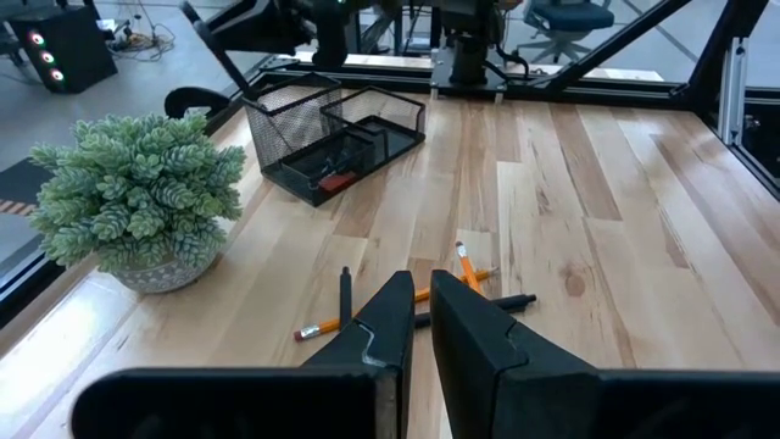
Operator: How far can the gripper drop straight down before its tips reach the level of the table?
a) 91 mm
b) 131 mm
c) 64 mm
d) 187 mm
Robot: d)
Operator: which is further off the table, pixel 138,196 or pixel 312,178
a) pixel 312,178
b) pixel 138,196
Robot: b)
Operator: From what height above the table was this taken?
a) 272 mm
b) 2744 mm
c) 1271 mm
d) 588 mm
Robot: a)
